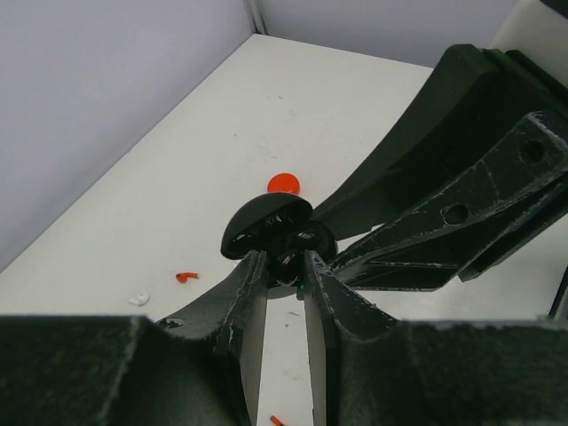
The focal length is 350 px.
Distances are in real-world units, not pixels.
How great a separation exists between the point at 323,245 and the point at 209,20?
2.379 feet

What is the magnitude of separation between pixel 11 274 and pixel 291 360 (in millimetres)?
497

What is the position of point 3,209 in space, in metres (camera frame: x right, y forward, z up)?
(-0.460, 0.562, 0.012)

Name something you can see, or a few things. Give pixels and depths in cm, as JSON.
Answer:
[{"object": "white earbud", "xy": [138, 300], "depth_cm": 48.4}, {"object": "red earbud", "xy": [187, 277], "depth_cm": 48.8}, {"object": "black earbud", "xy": [288, 265], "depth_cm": 14.9}, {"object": "black charging case", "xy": [307, 240], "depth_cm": 15.5}]

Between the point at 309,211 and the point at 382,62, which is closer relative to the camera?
the point at 309,211

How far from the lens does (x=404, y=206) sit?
0.631 ft

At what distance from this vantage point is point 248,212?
0.528 ft

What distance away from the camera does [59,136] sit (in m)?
0.58

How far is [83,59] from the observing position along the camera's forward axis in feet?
1.86

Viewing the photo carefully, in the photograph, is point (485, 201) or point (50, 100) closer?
point (485, 201)

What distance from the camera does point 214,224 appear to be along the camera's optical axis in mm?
530

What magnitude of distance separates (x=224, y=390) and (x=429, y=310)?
0.38 meters

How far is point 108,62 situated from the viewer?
0.60m

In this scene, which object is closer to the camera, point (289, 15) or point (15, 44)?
point (15, 44)

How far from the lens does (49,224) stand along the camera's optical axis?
0.63 metres

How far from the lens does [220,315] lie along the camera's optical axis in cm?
8.0

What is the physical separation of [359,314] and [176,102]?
74.9 cm

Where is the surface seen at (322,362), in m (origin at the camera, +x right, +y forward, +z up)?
(0.008, 0.074, -0.031)
